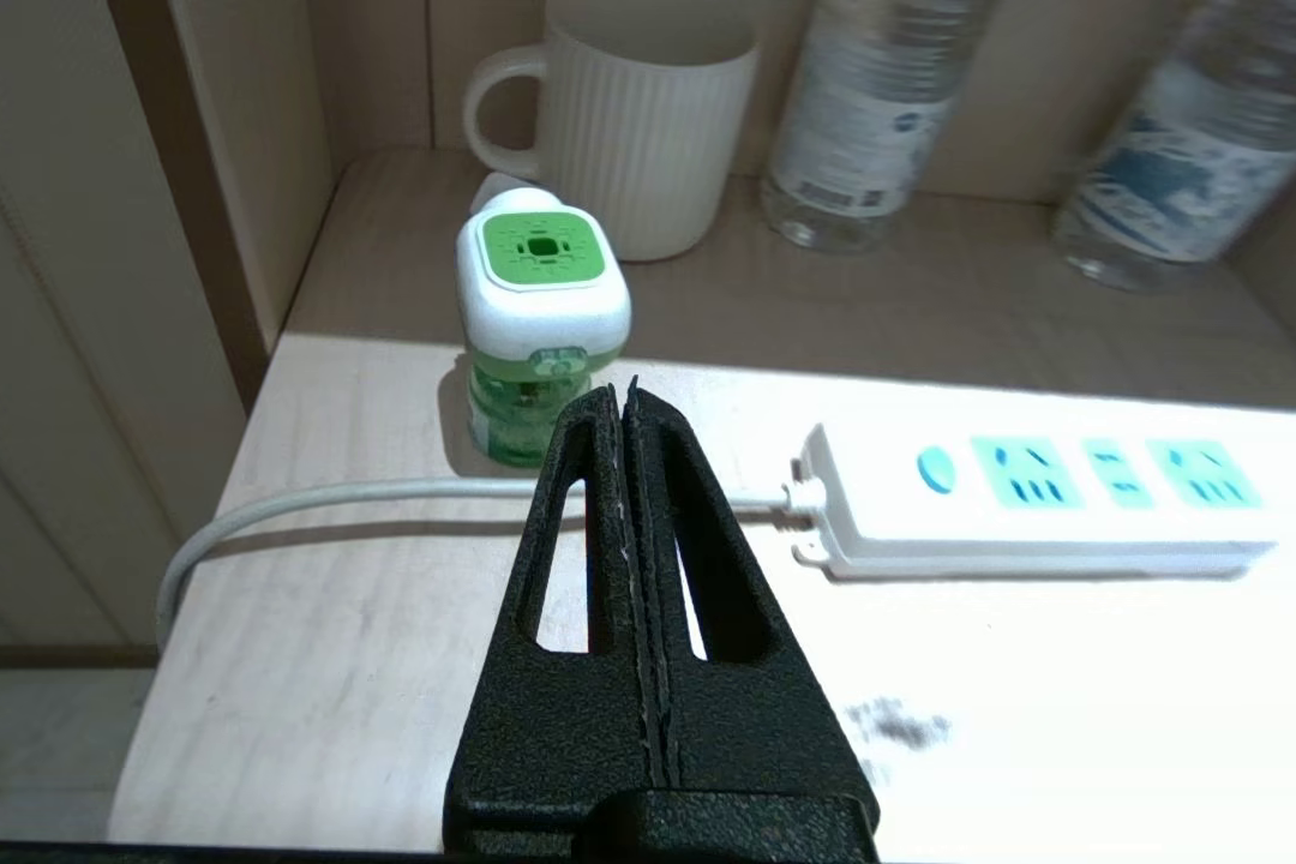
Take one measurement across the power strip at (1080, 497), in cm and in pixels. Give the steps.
Physical span: about 15.1 cm
Edge pixels: (825, 499), (1264, 496)
Span in the image = sqrt((1264 - 825)^2 + (499 - 496)^2) = 439 px
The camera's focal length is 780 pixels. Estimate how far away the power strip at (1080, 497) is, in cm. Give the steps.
Distance = focal length * physical span / span in the image = 780 * 15.1 / 439 = 26.8 cm
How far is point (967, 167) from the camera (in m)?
0.42
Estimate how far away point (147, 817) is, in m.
0.20
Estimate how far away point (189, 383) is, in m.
0.65
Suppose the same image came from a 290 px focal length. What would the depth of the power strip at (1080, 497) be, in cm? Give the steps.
Distance = focal length * physical span / span in the image = 290 * 15.1 / 439 = 10.0 cm
